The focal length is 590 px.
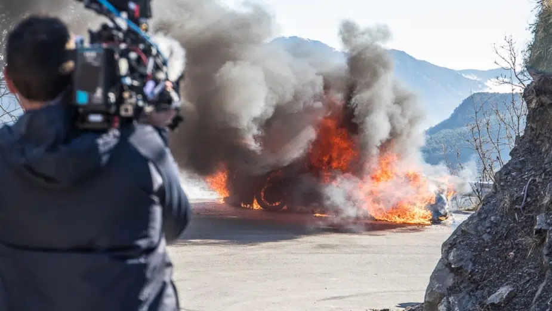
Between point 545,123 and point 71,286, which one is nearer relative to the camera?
point 71,286

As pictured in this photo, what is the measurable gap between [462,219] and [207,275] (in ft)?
38.8

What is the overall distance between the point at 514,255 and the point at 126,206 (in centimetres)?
426

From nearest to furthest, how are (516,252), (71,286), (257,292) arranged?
(71,286) < (516,252) < (257,292)

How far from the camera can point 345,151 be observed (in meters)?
22.6

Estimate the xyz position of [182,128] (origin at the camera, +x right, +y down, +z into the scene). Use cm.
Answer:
(-331, -94, 2108)

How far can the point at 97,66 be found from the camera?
5.43 ft

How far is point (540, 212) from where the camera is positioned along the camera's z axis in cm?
508

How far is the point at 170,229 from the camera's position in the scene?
1.79 metres

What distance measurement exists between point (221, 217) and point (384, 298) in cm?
1099

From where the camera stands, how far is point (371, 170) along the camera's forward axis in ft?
71.6

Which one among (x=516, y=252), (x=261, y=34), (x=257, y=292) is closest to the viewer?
(x=516, y=252)

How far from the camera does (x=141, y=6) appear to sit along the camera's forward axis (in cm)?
192

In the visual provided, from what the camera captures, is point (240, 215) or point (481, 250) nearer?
point (481, 250)

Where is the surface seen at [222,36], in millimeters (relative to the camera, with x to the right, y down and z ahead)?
(-2031, -4479, 22422)

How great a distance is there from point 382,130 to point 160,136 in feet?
69.1

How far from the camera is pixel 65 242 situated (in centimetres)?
161

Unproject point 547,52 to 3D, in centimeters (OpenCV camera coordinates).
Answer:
(489, -184, 1067)

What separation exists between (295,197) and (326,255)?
31.4ft

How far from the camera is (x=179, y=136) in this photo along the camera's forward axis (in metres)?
21.1

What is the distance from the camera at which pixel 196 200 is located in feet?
85.3

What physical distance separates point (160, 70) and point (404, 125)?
2274 cm
